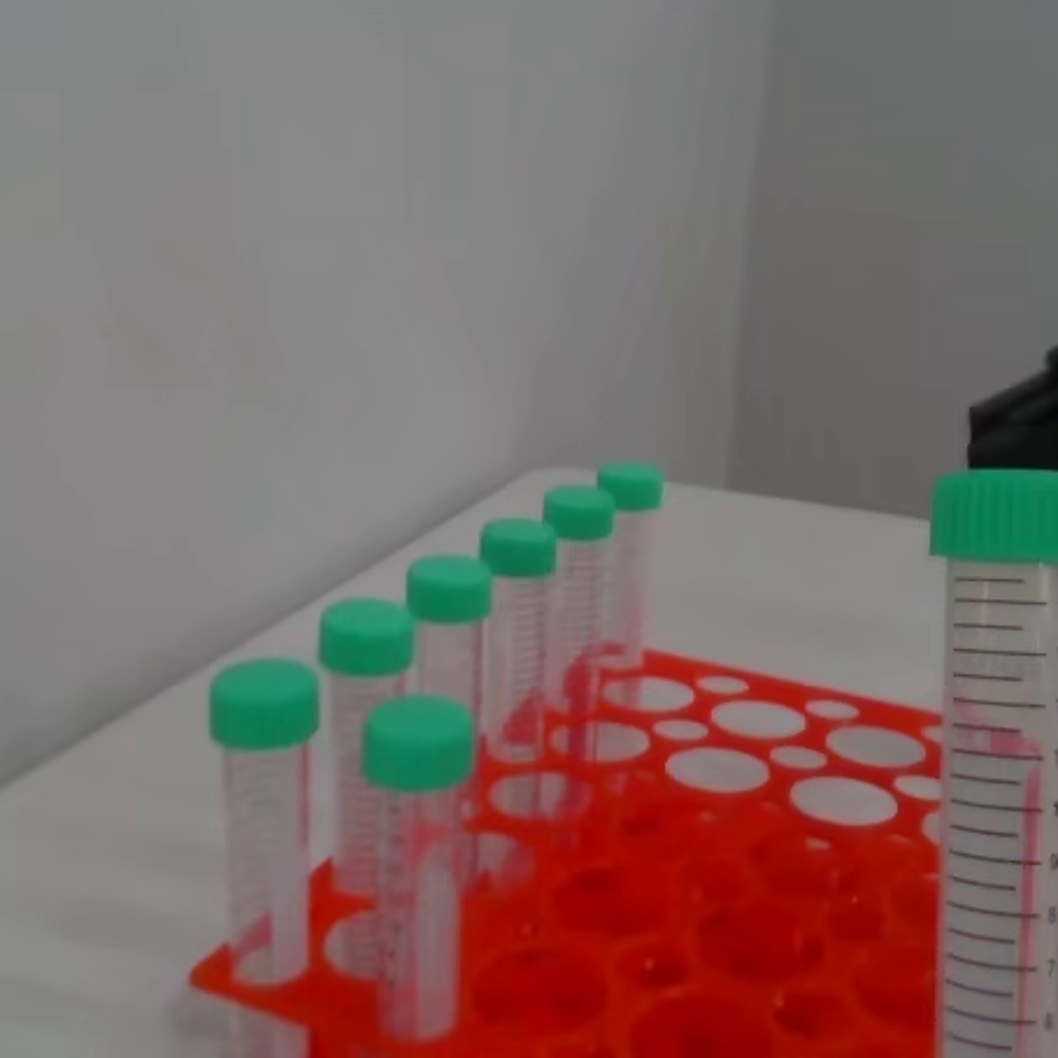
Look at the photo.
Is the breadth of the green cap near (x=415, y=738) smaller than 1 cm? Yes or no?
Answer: No.
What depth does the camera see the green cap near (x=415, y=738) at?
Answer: Looking through the camera, the green cap near (x=415, y=738) is about 10.4 in away.
